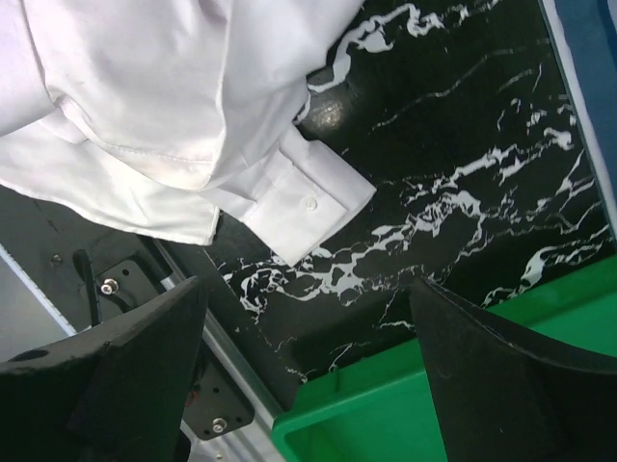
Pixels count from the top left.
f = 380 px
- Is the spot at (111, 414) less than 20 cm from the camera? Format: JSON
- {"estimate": true}
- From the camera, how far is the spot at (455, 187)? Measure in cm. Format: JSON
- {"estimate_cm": 28.8}
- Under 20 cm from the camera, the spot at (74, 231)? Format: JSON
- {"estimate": false}
